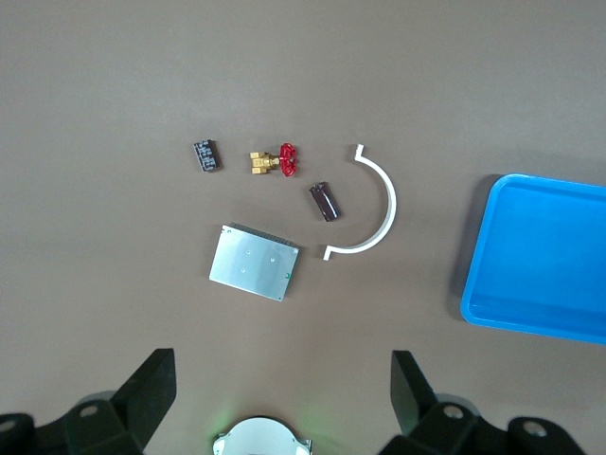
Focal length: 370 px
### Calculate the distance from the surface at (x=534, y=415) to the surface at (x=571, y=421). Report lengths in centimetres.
~7.2 centimetres

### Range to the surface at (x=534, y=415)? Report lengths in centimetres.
~70.2 centimetres

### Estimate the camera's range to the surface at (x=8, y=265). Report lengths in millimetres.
~661 millimetres

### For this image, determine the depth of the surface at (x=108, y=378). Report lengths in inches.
~27.8 inches

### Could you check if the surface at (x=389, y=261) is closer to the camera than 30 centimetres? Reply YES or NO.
NO

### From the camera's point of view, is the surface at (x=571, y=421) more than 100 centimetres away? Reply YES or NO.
NO

